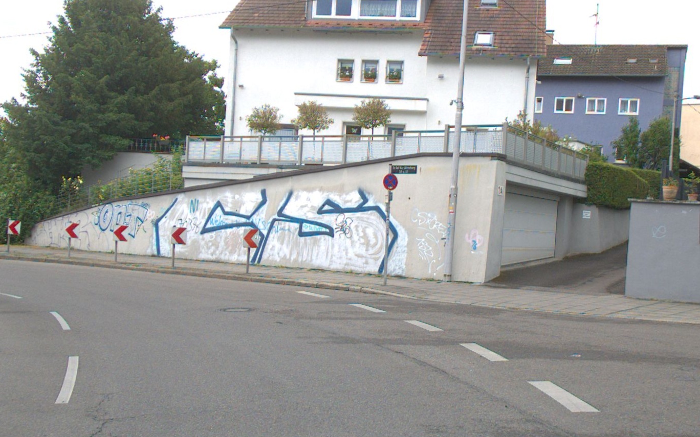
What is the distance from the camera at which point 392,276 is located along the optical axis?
24145 mm

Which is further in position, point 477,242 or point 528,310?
point 477,242

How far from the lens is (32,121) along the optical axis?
35.4 m

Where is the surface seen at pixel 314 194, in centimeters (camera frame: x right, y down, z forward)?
(-115, -73, 2661)

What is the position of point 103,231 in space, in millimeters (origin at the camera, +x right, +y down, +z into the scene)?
(-10009, 512, 33511)

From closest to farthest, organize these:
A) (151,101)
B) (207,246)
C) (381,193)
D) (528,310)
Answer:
(528,310), (381,193), (207,246), (151,101)

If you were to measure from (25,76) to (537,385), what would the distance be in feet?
107

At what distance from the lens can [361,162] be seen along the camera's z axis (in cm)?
2623

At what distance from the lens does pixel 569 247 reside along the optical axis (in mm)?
29650

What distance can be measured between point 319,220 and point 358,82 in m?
10.2

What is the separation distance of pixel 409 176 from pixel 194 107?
72.6ft

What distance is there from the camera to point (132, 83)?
1491 inches

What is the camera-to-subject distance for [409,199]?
24254 mm

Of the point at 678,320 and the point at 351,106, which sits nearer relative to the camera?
the point at 678,320

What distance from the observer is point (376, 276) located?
24509 millimetres

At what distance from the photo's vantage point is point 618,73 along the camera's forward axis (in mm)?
52472

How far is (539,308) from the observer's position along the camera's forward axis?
1729cm

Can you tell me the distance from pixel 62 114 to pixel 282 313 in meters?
25.5

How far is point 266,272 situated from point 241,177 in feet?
18.3

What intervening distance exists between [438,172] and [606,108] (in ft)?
110

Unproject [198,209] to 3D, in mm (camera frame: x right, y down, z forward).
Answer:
(-5514, -310, 30010)

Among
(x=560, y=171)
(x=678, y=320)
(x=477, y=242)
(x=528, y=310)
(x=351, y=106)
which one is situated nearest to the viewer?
(x=678, y=320)

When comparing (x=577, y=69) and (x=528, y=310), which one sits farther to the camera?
(x=577, y=69)
